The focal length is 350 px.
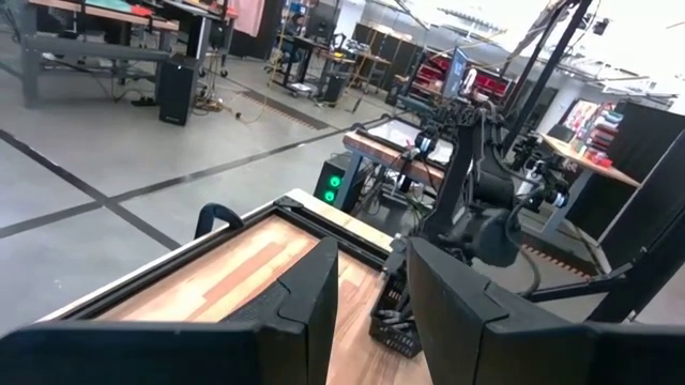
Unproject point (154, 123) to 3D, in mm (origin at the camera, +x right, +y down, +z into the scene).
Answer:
(-1852, -701, 3358)

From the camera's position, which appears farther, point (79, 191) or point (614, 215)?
point (614, 215)

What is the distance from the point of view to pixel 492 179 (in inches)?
21.30

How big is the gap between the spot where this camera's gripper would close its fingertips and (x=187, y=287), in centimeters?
56.2

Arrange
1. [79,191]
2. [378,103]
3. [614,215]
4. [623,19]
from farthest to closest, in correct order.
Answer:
[378,103]
[623,19]
[614,215]
[79,191]

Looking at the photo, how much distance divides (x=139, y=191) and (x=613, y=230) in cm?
454.2

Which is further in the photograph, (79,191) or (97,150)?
(97,150)

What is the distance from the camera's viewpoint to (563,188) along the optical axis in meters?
1.502

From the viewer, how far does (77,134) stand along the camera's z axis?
8.812 ft

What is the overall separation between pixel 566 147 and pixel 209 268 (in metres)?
4.381

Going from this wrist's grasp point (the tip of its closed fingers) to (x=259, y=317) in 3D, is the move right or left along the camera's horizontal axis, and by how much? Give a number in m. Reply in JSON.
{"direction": "left", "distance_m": 0.025}

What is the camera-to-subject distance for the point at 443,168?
183.2cm

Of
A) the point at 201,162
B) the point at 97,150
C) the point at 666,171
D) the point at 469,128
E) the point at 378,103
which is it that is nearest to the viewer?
the point at 469,128

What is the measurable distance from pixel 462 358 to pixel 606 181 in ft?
15.277

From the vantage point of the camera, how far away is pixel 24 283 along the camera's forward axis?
1443 millimetres

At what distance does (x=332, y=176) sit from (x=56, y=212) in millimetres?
1601

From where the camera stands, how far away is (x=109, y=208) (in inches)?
80.77

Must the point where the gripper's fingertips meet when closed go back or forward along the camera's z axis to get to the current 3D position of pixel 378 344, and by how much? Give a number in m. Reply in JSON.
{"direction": "forward", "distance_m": 0.501}

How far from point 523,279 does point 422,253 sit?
3.316 meters

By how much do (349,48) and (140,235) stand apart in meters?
4.701

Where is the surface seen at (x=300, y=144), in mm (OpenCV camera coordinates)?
(-538, -613, 4213)

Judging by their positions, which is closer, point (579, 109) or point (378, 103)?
point (579, 109)

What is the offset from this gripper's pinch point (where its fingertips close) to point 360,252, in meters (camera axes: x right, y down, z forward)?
(0.027, 0.118, 0.718)

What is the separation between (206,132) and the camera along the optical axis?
360.2cm

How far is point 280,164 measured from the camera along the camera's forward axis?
3.514 metres

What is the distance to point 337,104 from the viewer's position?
635.5 cm

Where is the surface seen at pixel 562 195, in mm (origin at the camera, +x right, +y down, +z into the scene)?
(940, -1, 1485)
